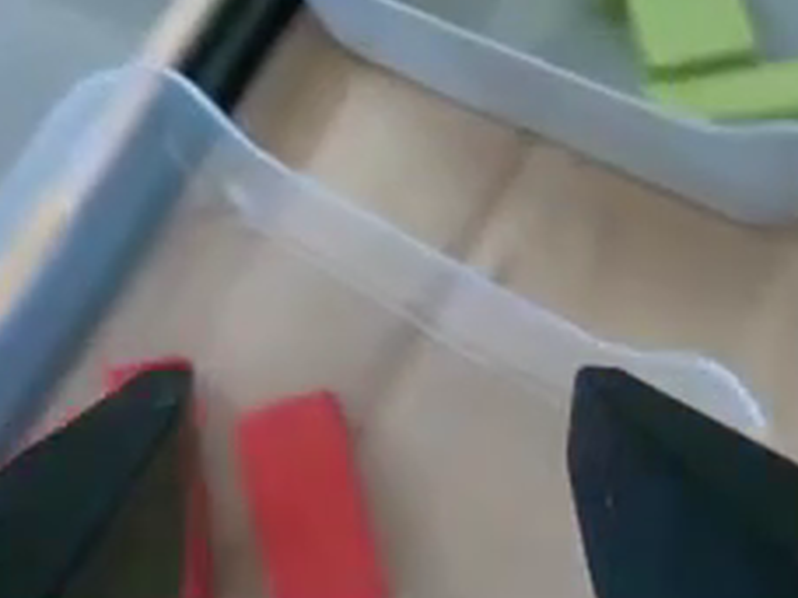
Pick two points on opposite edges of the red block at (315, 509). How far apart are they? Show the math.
Actual span ≈ 3.0 cm
Edge pixels: (257, 524), (363, 498)
Span in pixels = √((363 - 257)² + (524 - 498)²) = 109 px
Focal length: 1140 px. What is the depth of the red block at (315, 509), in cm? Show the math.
Depth = focal length × actual span / span in pixels = 1140 × 3.0 / 109 = 31.4 cm
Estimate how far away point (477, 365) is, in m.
0.336
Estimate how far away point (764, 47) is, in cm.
35.1
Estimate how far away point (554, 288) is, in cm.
34.0
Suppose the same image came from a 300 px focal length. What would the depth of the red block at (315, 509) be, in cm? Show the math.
Depth = focal length × actual span / span in pixels = 300 × 3.0 / 109 = 8.3 cm
